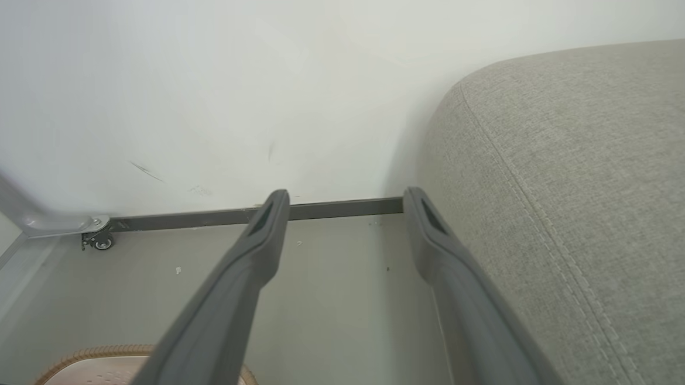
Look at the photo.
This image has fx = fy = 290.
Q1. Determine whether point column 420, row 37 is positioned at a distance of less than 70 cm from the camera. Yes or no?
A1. yes

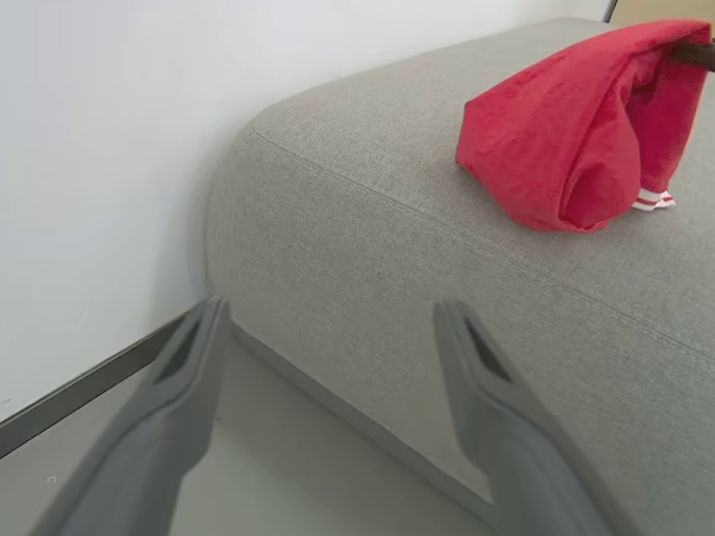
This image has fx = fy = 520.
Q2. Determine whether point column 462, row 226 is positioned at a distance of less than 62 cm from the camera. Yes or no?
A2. yes

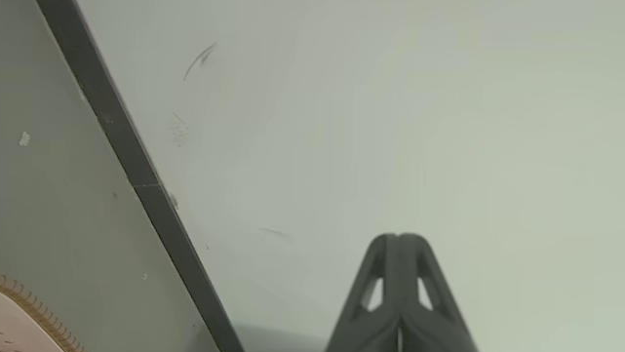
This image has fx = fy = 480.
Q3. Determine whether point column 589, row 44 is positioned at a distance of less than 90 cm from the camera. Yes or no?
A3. yes

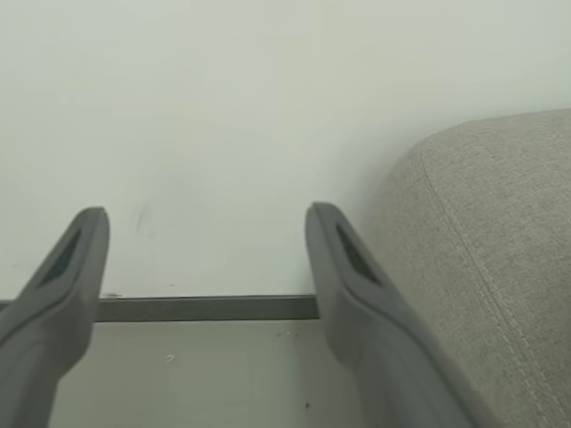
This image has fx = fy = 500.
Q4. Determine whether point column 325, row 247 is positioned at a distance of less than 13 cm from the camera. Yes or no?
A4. yes

